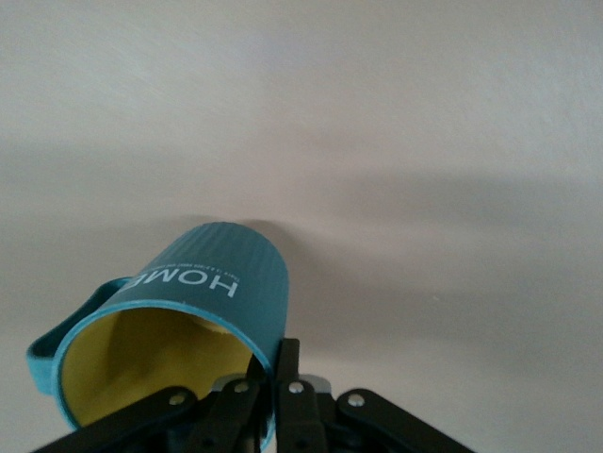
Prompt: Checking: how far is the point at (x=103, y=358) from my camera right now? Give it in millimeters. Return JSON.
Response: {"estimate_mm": 160}

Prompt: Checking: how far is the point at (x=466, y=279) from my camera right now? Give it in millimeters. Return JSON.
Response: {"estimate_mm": 246}

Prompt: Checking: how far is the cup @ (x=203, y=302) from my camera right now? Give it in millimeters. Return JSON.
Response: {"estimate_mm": 129}

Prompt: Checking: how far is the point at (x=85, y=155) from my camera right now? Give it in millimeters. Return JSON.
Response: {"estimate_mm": 233}

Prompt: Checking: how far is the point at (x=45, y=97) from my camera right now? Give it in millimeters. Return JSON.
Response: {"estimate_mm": 224}

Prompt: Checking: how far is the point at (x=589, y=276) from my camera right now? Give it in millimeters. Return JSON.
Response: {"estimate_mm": 242}

